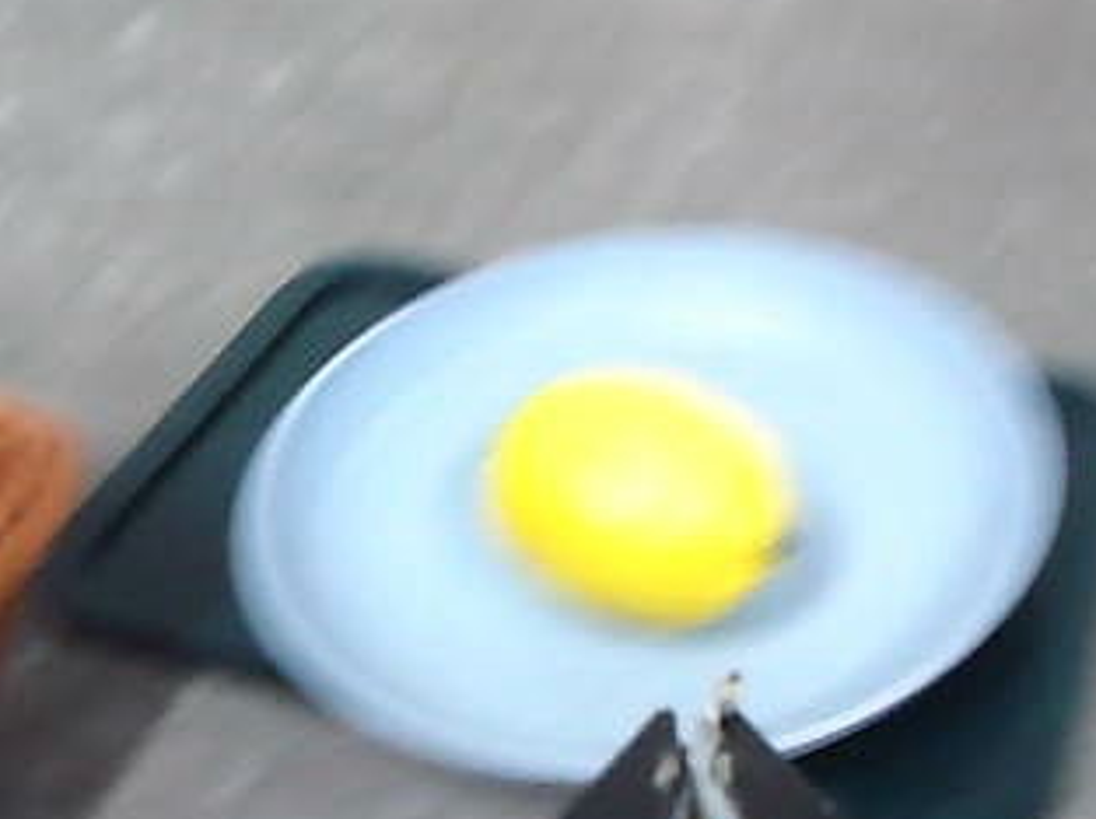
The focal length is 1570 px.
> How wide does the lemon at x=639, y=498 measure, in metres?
Roughly 0.070 m.
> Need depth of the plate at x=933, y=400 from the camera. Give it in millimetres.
Roughly 422 mm.
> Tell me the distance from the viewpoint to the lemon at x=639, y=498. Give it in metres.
Roughly 0.350 m.
